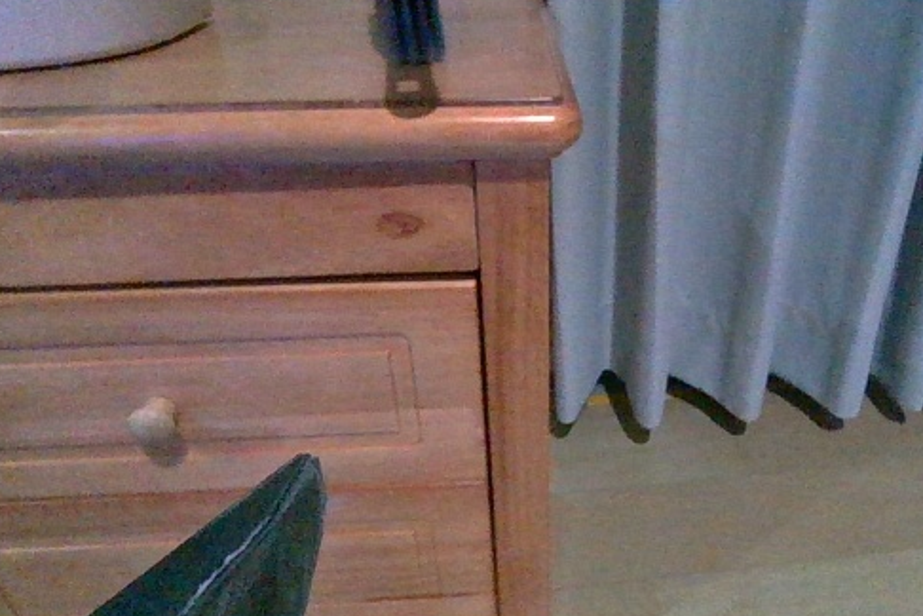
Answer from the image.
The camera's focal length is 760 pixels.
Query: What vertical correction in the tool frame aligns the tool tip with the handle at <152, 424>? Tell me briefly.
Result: It's 19.1 centimetres down.
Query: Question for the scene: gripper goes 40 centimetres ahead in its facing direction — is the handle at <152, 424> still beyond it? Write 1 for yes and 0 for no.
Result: 0
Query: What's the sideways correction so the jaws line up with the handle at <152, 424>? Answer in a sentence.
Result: Measured left/right from the fingertips, the handle at <152, 424> sits 23.7 centimetres to the left.
